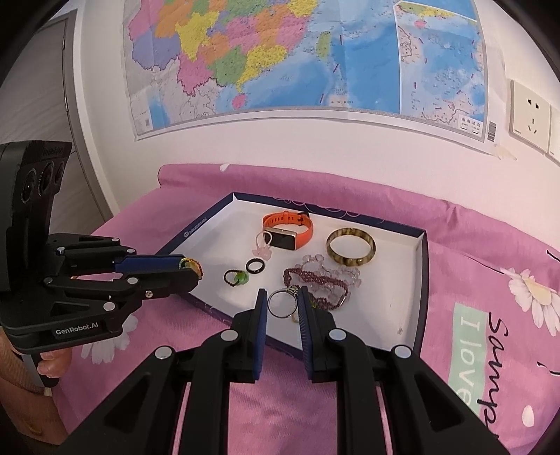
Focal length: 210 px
In the actual world, the orange watch seen at <277, 237> is how far from the pink cloth seen at <282, 414>?
(A) 19.2cm
(B) 32.8cm
(A)
Check whether the orange watch measures more than 13cm from side to side.
(A) Yes
(B) No
(B)
